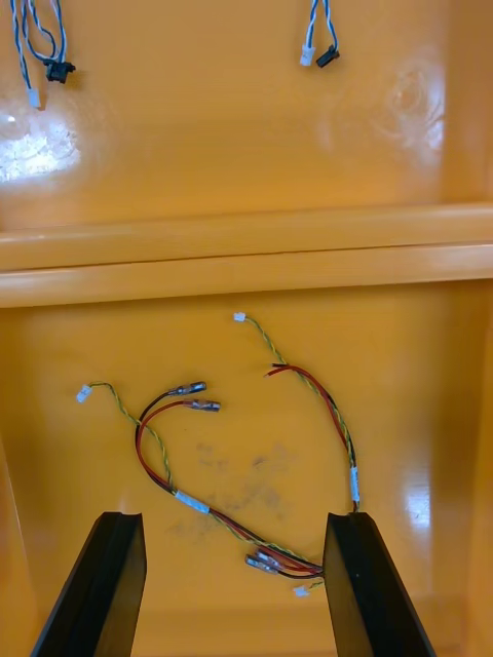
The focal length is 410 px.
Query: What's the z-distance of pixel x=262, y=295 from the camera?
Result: That's 231mm.
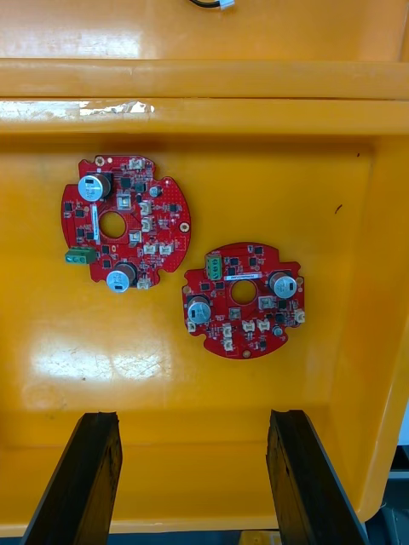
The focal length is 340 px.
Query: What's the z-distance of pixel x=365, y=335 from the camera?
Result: That's 240mm.
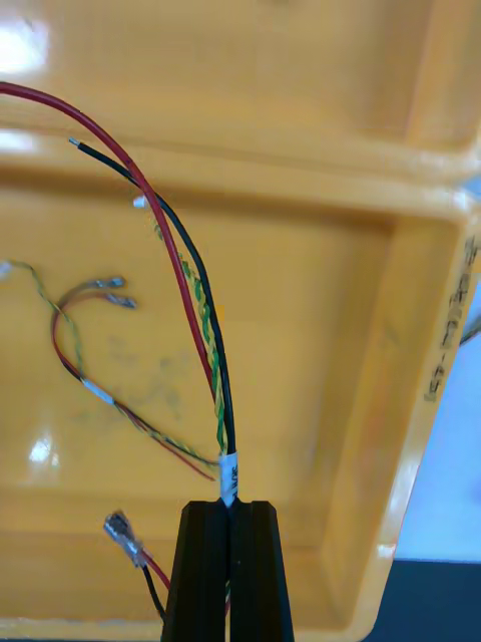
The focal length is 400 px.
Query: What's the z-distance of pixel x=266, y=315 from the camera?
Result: That's 265mm.
